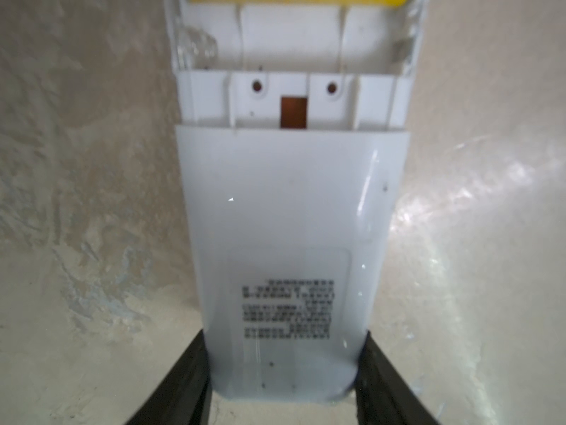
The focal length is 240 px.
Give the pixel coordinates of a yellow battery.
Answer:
(296, 2)

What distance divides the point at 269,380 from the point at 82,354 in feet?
0.43

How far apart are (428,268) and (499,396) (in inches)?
3.07

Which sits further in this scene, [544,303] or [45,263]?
[45,263]

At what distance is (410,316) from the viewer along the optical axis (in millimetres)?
95

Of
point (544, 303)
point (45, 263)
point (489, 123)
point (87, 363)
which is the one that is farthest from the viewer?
point (87, 363)

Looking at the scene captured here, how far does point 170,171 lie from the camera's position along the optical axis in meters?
0.08

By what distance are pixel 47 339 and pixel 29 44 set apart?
148 mm

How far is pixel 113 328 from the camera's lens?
12.4 cm

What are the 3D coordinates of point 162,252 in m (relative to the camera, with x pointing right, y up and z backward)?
(-0.049, -0.015, -0.097)

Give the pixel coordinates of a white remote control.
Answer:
(293,205)

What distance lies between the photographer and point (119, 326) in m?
0.12

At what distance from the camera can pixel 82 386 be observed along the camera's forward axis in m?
0.16

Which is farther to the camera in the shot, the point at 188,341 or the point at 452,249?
the point at 188,341

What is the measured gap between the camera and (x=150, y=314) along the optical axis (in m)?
0.12

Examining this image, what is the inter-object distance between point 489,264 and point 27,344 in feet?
0.78

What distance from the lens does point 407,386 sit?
0.07 m

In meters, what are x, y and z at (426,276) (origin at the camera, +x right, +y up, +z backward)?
(0.051, -0.021, -0.085)

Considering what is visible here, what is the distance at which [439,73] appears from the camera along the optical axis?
2.28 inches
